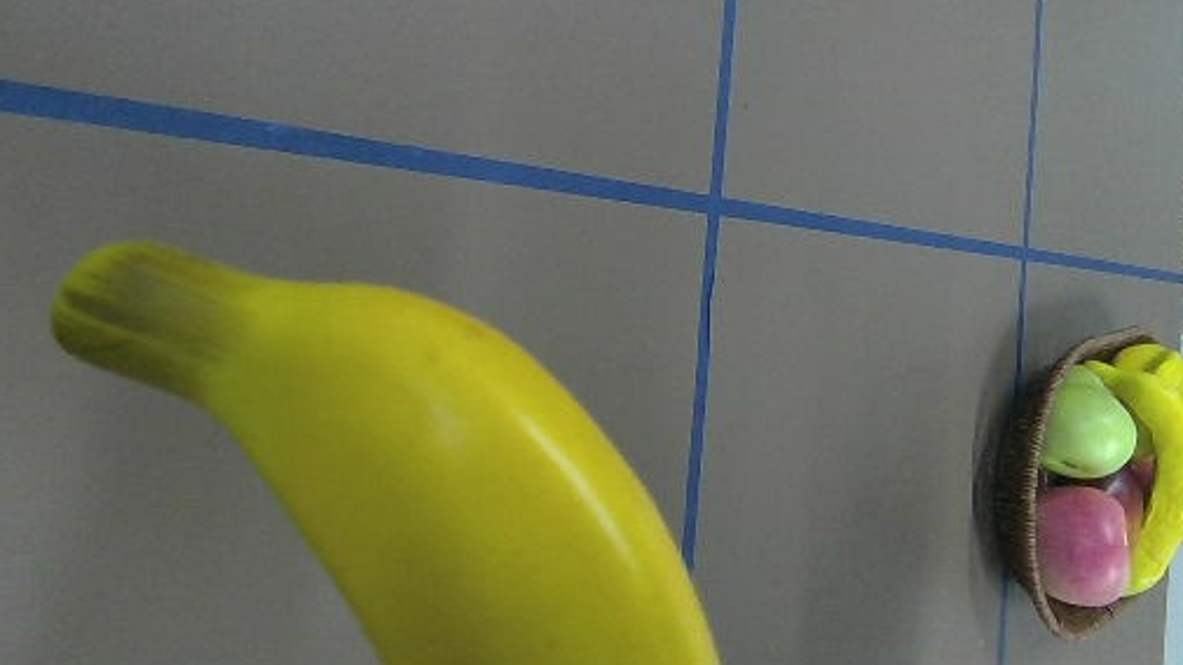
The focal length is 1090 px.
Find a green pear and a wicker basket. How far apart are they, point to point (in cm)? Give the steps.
Green pear: pixel (1090, 429), depth ≈ 77.6 cm
Wicker basket: pixel (1015, 488), depth ≈ 78.2 cm
Difference in the image plane ≈ 6.7 cm
Depth difference = 78.2 − 77.6 = 0.6 cm
Straight-line distance = √(difference in the image plane² + depth difference²) = √(6.7² + 0.6²) = 6.7 cm
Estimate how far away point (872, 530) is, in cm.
69.4
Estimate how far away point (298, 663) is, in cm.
40.9
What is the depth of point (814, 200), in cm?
64.2
